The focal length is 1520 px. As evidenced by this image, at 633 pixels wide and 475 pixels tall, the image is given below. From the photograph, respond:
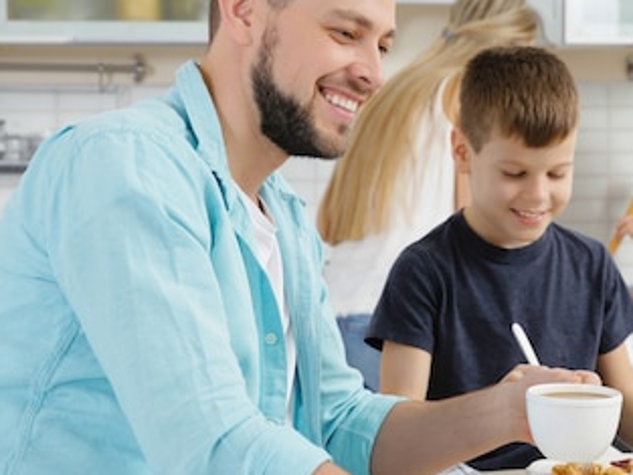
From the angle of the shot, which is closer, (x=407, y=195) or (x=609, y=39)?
(x=407, y=195)

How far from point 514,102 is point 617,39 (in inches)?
60.5

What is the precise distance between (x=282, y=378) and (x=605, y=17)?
226 centimetres

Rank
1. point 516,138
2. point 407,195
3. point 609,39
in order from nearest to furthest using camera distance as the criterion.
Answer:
point 516,138 < point 407,195 < point 609,39

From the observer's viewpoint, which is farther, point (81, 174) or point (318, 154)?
point (318, 154)

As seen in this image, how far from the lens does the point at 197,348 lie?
1294 mm

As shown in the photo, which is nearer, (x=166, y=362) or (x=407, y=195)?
(x=166, y=362)

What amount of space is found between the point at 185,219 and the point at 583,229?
2.73 metres

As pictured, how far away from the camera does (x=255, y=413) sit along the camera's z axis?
1312 mm

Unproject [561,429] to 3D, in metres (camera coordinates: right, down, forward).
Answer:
(0.24, 0.19, 1.47)

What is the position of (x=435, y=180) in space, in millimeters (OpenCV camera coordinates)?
(237, -113, 3021)

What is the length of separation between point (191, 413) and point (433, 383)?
104 cm

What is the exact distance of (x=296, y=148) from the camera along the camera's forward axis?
1619 mm

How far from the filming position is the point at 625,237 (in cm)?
395

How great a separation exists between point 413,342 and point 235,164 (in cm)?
66

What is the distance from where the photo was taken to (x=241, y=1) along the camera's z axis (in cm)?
161

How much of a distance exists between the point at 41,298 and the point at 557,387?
20.4 inches

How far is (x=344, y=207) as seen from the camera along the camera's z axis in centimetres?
309

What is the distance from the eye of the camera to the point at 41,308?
1.41m

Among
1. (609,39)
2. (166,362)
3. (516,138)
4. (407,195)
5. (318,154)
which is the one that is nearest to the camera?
(166,362)

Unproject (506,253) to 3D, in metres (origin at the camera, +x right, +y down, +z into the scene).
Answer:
(0.29, 0.02, 2.31)

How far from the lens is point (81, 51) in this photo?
3.70m

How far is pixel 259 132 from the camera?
64.0 inches
